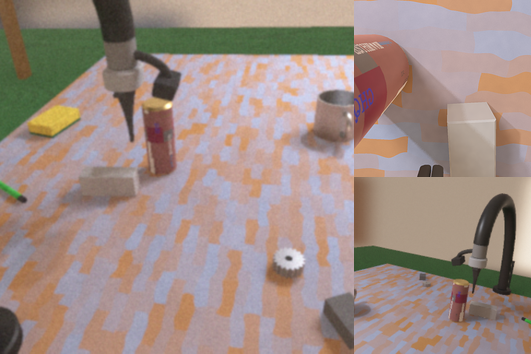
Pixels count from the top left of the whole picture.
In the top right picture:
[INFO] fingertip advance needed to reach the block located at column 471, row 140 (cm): 5
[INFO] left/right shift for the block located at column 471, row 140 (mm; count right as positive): 23
